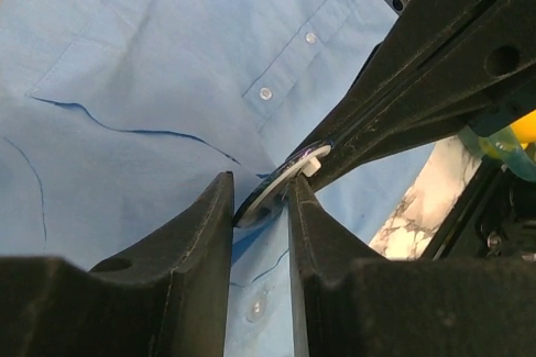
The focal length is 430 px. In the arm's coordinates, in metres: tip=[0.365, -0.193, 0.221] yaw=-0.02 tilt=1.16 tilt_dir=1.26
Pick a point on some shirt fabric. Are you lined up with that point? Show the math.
Shirt fabric: at (189, 13)
Where the gripper would land if lowered vertically: (260, 183)
Offset right in the picture: about 0.039 m, ignoring height (the point only appears left of the landing spot because of the viewpoint)
Offset up in the picture: about 0.149 m
Picture right, in the arm's axes = (cos(yaw), sin(yaw)) = (cos(-0.02), sin(-0.02)) = (1.000, -0.020)
Picture up, in the arm's axes = (-sin(yaw), cos(yaw)) = (0.020, 1.000)
Move = offset right * picture right + offset up * picture up = 0.039 * (1.000, -0.020) + 0.149 * (0.020, 1.000) = (0.042, 0.148) m
Goal = tip + move = (0.365, -0.193) + (0.042, 0.148) = (0.407, -0.045) m
Length of the move = sqrt(0.042^2 + 0.148^2) = 0.154 m
Lined up (within 0.02 m)? 0.154 >= 0.02, so no
